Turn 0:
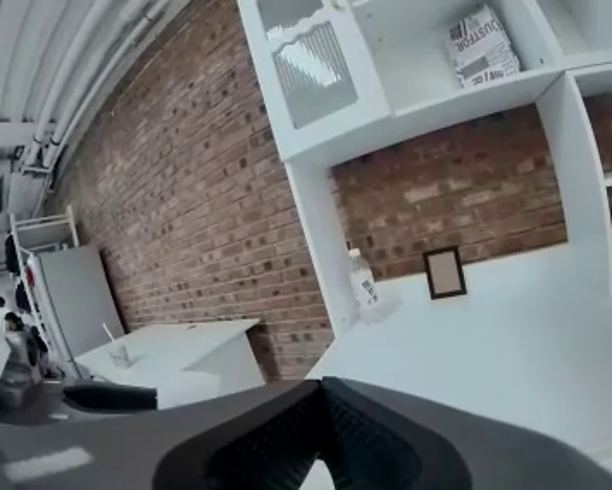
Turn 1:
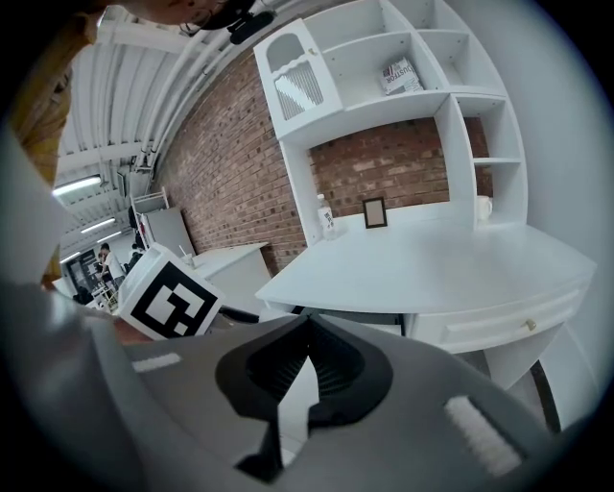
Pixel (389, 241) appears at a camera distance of 50.1 centimetres.
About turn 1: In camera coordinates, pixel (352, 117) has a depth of 45.6 centimetres.
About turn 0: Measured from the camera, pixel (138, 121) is 142.5 centimetres away.
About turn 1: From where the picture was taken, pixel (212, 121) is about 98.6 centimetres away.
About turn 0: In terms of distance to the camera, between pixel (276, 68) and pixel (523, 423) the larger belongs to pixel (276, 68).
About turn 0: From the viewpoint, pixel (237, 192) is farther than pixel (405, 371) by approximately 69.9 centimetres.
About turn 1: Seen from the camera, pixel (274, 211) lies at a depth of 105.5 centimetres.
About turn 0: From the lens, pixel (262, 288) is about 117.3 centimetres away.
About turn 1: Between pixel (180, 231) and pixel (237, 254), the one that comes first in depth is pixel (237, 254).
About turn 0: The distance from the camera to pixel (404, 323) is 65.0 centimetres.
